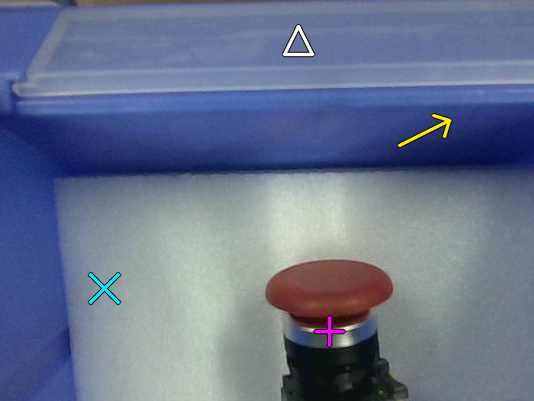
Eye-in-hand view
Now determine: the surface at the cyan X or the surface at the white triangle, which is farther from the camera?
The surface at the cyan X
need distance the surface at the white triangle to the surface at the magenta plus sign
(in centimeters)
~8.3 centimetres
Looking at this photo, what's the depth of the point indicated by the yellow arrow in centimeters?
~14.7 centimetres
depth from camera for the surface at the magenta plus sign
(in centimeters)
~15.5 centimetres
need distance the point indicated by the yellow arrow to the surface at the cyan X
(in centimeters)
~12.4 centimetres
